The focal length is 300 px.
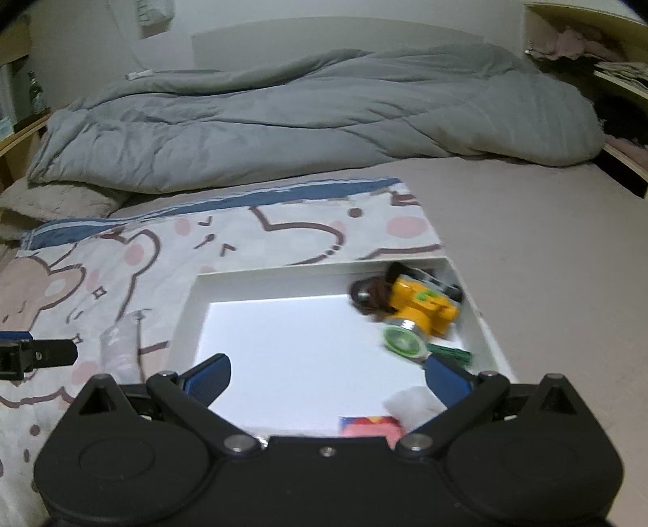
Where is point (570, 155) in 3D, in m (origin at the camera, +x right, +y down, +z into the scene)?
(0.752, -0.395, 0.658)

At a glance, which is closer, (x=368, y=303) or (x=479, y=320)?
(x=479, y=320)

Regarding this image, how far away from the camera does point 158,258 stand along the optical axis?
1.460ft

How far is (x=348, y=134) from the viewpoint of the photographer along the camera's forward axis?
2.107ft

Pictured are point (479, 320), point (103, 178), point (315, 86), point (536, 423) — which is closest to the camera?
point (536, 423)

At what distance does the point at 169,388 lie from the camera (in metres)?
0.075

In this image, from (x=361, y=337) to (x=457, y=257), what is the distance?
22.0 cm

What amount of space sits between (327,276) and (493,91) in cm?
82.1

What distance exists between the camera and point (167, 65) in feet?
2.694

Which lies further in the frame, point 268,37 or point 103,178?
point 268,37

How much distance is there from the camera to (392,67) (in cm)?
76.3

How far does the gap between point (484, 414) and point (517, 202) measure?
0.646m

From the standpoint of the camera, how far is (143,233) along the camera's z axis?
18.66 inches

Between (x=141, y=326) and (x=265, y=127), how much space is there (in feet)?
1.687

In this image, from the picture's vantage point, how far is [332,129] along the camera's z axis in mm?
638

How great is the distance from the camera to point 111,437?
0.047 metres

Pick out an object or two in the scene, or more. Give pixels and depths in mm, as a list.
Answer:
- yellow toy (423, 308): 295 mm

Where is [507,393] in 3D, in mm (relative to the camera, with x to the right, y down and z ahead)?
(54, 34, 76)
